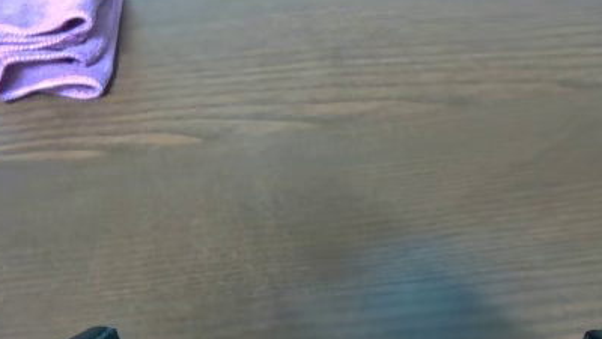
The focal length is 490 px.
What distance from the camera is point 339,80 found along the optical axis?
1.134ft

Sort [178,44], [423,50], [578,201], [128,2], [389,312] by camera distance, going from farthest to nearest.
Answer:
[128,2] > [178,44] > [423,50] > [578,201] > [389,312]

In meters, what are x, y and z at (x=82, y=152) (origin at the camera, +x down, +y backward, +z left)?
(-0.010, -0.322, 0.138)

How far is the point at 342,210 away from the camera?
0.888 feet

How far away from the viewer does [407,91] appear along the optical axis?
332mm

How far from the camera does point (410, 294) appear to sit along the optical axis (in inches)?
9.17

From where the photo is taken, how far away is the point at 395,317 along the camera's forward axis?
226mm

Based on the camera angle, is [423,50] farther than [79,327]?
Yes

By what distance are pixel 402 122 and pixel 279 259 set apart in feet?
0.403

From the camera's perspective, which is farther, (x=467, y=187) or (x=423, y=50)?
(x=423, y=50)

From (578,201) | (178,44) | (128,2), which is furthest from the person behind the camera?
(128,2)

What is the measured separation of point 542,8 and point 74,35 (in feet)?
1.161

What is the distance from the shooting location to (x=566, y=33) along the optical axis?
1.182 ft

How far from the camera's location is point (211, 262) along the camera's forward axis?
0.257m

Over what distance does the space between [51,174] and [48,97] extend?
7.9cm

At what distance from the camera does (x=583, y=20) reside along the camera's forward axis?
14.57 inches

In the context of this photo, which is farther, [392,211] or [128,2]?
[128,2]

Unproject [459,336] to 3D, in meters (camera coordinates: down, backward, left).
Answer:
(0.077, -0.216, -0.073)

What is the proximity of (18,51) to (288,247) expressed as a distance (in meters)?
0.232

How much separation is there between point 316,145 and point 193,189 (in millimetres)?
78

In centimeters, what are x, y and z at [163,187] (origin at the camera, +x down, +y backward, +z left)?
(1.1, -29.5, 8.0)

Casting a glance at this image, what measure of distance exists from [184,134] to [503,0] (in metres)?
0.281

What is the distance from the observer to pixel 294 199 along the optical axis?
279 mm
